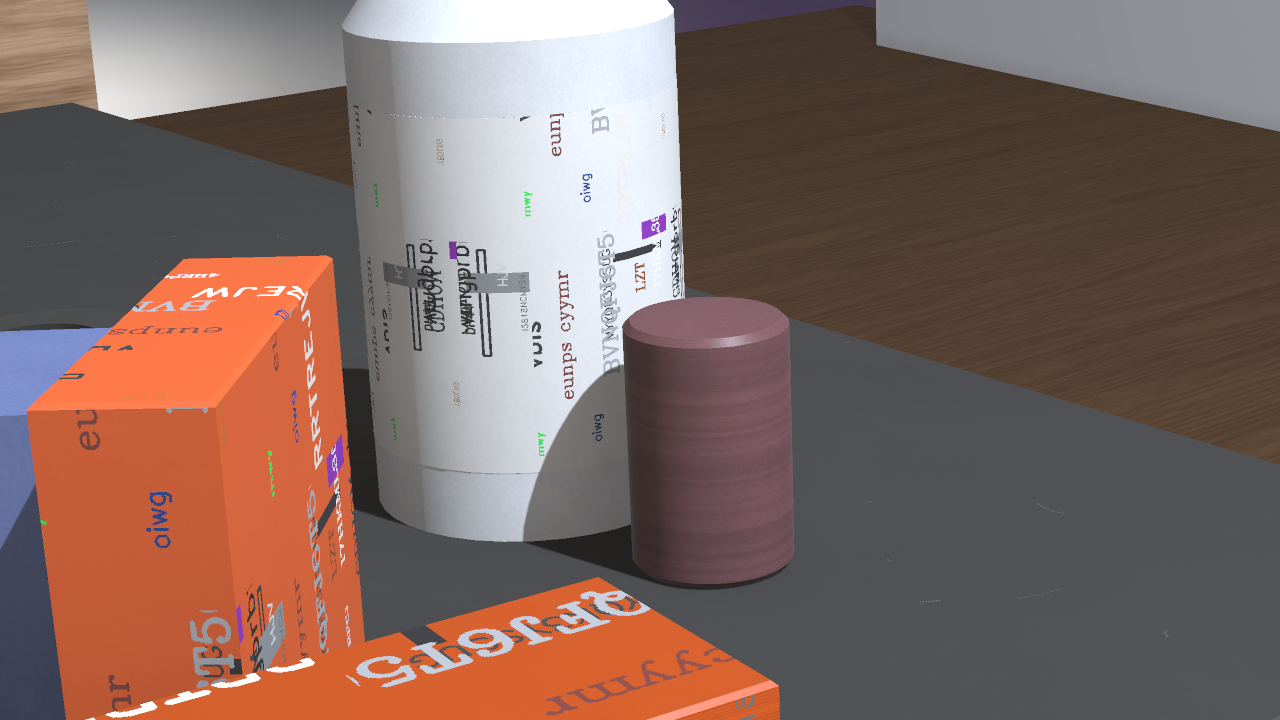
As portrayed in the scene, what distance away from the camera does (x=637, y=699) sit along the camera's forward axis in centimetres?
29.3

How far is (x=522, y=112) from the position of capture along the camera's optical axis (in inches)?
16.89

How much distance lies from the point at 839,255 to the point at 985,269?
264 mm

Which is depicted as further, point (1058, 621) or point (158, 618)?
point (1058, 621)

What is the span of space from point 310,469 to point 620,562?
97 mm

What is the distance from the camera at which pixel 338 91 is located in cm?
552.6

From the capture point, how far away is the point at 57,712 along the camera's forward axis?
0.37 metres

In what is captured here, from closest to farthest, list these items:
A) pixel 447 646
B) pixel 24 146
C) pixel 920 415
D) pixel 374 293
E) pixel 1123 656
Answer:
pixel 447 646 → pixel 1123 656 → pixel 374 293 → pixel 920 415 → pixel 24 146

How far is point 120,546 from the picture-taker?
0.31 m

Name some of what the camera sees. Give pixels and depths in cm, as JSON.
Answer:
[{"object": "cylinder", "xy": [709, 440], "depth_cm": 41.7}]

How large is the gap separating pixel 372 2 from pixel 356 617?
4.97 inches

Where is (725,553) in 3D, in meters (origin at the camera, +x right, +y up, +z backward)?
(0.016, -0.037, -0.424)

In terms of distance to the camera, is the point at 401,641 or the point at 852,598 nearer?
the point at 401,641

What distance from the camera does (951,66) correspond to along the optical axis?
18.082 feet

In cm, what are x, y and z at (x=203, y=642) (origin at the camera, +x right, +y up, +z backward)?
(-6.2, -4.0, -31.6)

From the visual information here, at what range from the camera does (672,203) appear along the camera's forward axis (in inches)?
18.01

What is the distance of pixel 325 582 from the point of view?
37.2 centimetres

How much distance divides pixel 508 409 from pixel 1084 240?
3453mm
